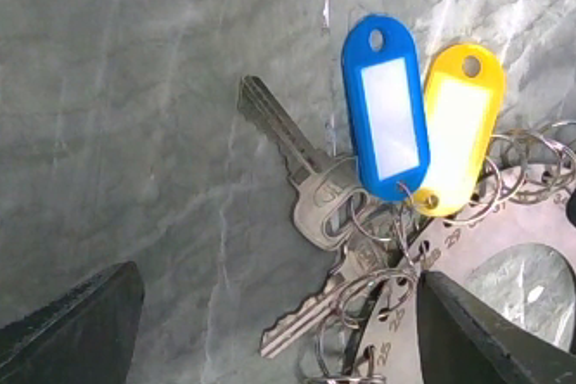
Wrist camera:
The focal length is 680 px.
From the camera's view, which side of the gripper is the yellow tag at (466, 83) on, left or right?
right

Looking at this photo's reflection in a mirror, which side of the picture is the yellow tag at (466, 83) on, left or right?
left

